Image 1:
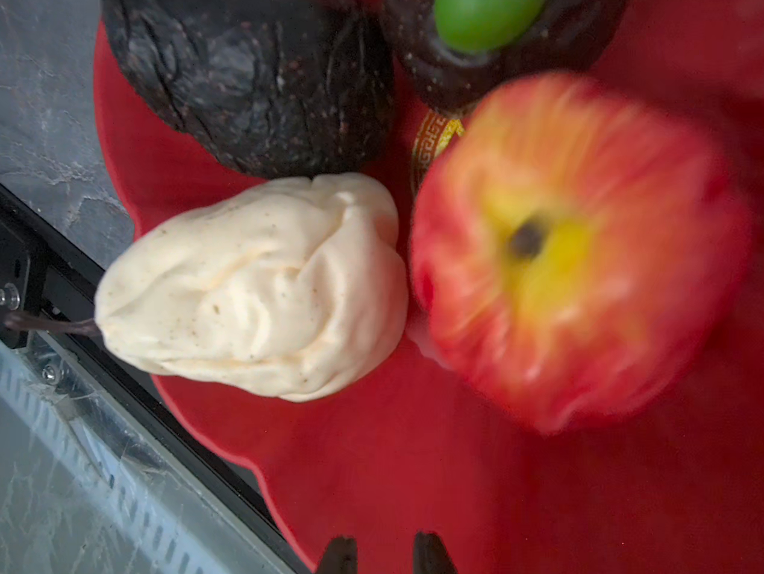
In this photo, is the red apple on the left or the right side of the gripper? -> right
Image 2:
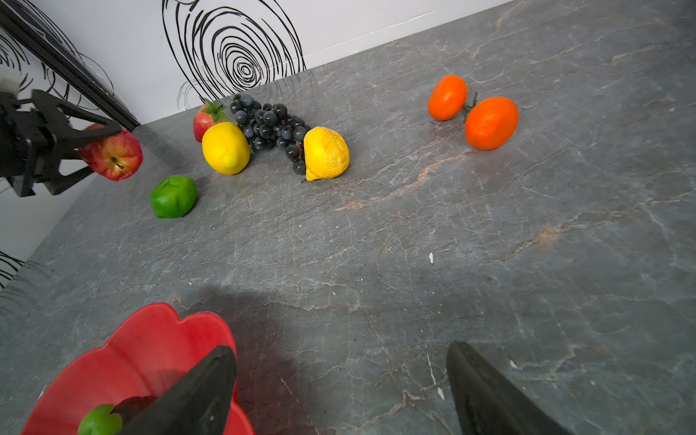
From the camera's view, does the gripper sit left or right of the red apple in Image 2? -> right
